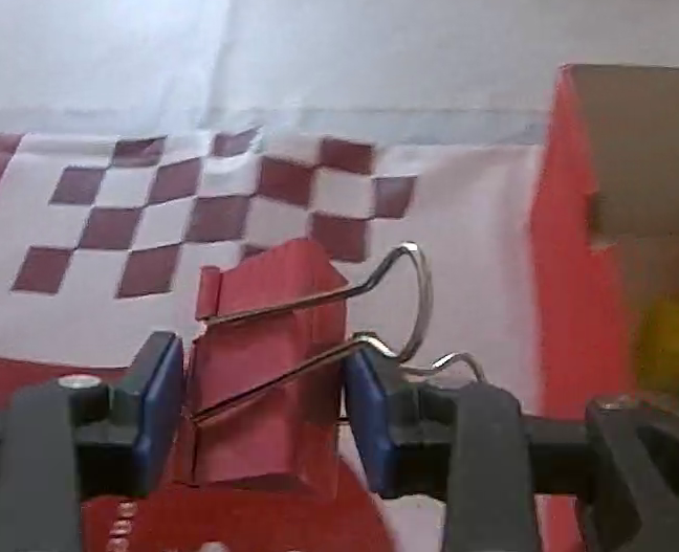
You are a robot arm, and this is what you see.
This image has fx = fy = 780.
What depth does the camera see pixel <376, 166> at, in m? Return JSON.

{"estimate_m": 0.450}

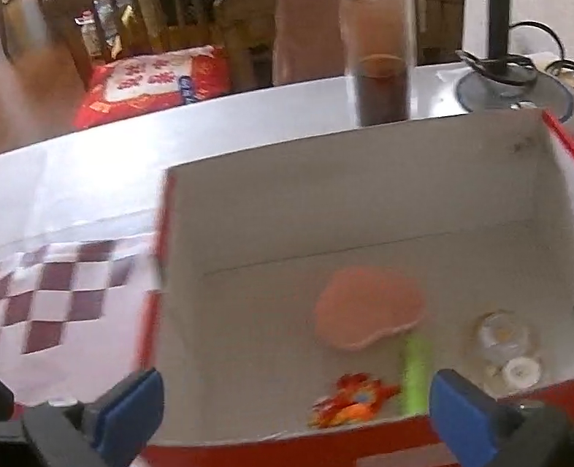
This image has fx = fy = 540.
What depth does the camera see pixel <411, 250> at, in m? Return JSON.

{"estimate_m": 0.414}

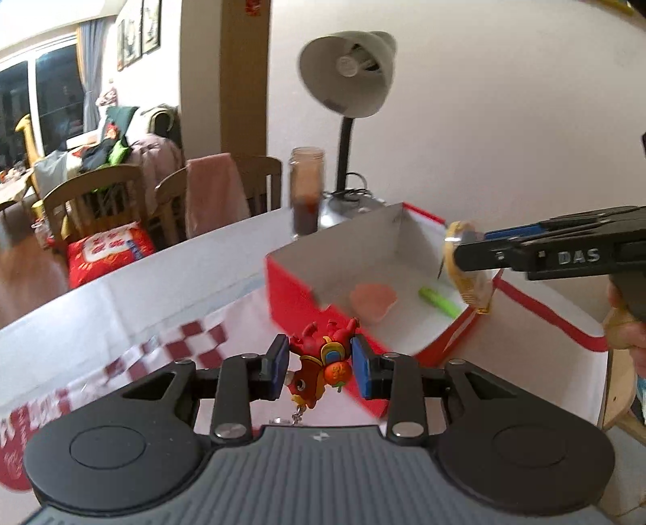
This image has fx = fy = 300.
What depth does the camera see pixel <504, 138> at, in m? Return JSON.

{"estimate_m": 0.526}

